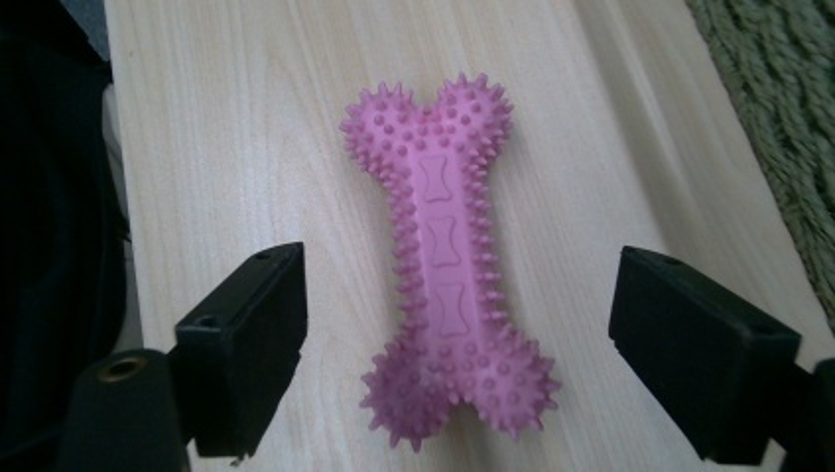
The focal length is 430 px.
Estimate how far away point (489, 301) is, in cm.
13.0
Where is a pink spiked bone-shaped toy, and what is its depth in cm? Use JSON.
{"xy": [459, 358], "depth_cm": 12.3}
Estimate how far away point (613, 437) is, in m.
0.142
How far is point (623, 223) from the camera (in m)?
0.157
